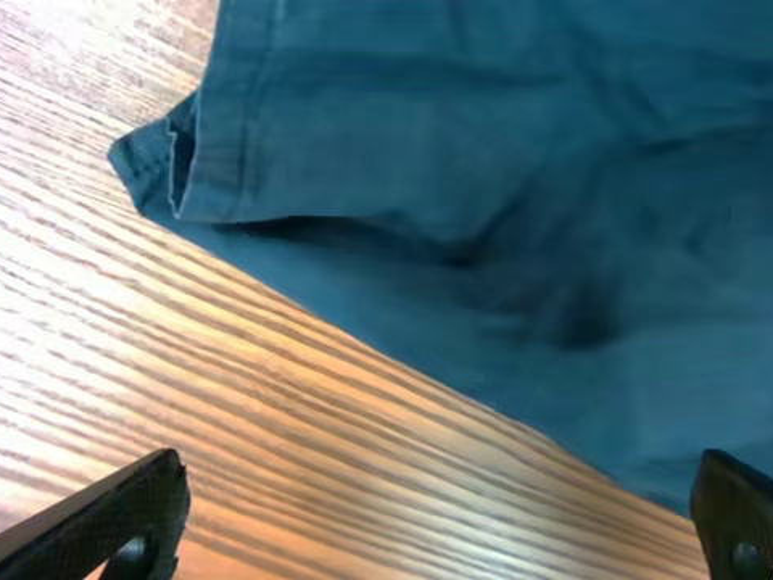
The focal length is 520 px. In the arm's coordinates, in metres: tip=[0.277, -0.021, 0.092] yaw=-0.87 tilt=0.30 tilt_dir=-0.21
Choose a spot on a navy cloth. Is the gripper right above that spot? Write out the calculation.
Navy cloth: pixel (606, 198)
Spot straight below the gripper: (374, 307)
Gap right in the image ~ 0.090 m
Gap up in the image ~ 0.038 m
Image right, in the arm's axes = (cos(yaw), sin(yaw)) = (cos(-0.87), sin(-0.87)) = (0.645, -0.764)
Image up, in the arm's axes = (-sin(yaw), cos(yaw)) = (0.764, 0.645)
Move = gap right * image right + gap up * image up = 0.090 * (0.645, -0.764) + 0.038 * (0.764, 0.645) = (0.087, -0.044) m
New position = tip + move = (0.277, -0.021) + (0.087, -0.044) = (0.364, -0.065) m
Distance to move = sqrt(0.087**2 + (-0.044)**2) = 0.097 m
Lined up (within 0.02 m)? 0.097 >= 0.02, so no
